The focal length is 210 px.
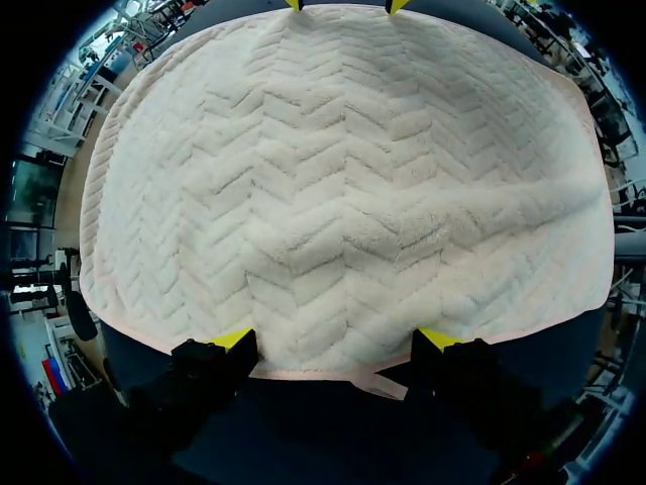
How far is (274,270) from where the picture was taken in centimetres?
10.5

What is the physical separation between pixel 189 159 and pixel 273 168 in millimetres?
66

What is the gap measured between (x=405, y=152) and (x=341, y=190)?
42 millimetres

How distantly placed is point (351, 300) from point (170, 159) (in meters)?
0.155

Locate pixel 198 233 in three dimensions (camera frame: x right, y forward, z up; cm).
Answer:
(-7.8, 10.8, 1.0)

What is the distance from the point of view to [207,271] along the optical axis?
0.107 meters

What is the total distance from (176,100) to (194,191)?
103 mm

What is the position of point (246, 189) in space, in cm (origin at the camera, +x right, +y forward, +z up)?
(-4.6, 10.7, 3.3)

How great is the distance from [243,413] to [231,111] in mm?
206

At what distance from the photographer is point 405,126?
4.06 inches

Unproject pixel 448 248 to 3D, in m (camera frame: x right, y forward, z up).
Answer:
(0.062, 0.101, 0.001)

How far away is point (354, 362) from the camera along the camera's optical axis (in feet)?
0.347

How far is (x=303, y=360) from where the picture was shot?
0.349 ft

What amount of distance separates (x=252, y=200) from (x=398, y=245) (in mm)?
78

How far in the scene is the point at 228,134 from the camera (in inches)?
4.37

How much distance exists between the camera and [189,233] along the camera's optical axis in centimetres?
10.8

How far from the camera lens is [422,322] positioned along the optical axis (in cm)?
10.2

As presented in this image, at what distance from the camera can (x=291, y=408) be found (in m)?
0.107
